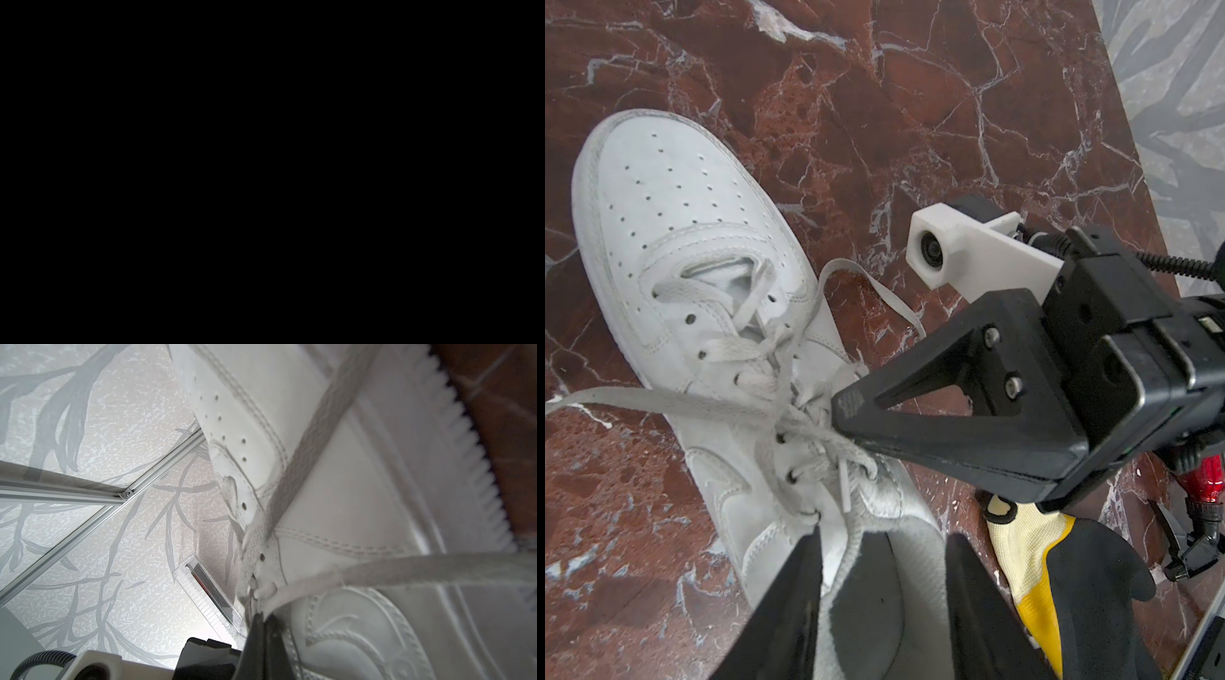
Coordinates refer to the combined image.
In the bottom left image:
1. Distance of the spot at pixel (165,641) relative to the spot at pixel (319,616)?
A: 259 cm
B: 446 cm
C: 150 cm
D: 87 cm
D
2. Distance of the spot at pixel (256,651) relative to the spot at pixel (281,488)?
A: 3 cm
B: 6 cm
B
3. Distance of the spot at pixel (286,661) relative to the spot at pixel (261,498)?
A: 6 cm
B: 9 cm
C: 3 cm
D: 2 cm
A
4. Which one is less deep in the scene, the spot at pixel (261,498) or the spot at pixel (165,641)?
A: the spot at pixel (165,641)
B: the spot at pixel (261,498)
B
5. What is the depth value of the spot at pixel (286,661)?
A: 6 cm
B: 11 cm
A
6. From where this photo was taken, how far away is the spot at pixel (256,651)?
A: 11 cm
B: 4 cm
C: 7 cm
C
